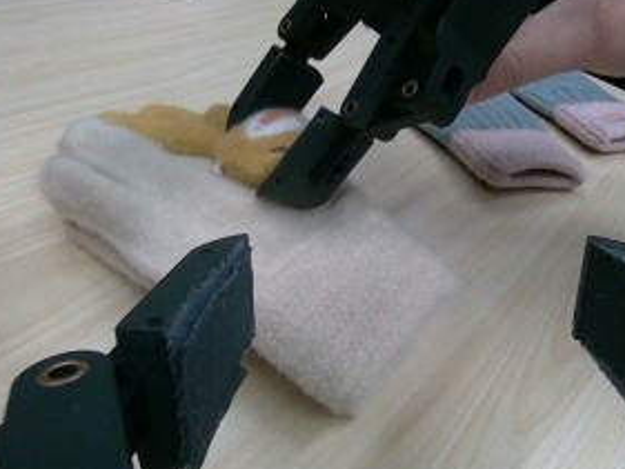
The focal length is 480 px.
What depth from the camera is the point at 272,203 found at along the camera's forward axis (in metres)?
0.182

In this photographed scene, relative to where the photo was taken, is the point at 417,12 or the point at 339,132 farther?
the point at 339,132

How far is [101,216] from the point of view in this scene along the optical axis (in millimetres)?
196

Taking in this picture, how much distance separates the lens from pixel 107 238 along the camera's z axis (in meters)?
0.199

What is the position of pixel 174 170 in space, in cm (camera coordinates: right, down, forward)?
(-5.2, -2.5, 19.5)

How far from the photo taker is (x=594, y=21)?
145 millimetres

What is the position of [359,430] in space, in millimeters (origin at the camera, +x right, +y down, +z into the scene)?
(17, 70, 171)

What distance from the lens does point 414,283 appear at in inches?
7.08

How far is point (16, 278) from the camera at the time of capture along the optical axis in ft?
0.682

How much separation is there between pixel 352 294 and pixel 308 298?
1.7cm

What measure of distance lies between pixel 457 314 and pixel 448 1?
0.134m

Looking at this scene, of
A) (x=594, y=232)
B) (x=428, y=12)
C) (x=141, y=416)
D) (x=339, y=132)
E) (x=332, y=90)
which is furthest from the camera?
(x=332, y=90)

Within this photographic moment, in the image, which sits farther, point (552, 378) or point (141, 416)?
point (552, 378)

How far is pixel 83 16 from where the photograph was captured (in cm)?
39.6

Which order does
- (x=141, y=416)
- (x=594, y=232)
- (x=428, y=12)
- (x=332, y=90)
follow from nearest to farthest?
(x=141, y=416)
(x=428, y=12)
(x=594, y=232)
(x=332, y=90)

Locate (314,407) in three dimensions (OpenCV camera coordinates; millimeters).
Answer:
(1, 63, 177)

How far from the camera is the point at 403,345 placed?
0.568 ft

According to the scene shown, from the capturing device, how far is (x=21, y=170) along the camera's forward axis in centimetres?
25.7

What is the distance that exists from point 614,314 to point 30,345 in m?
0.189

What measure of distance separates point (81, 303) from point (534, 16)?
0.198 metres

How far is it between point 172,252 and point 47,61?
9.26 inches

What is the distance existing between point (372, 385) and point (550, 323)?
0.102 metres

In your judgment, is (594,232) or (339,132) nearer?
(339,132)
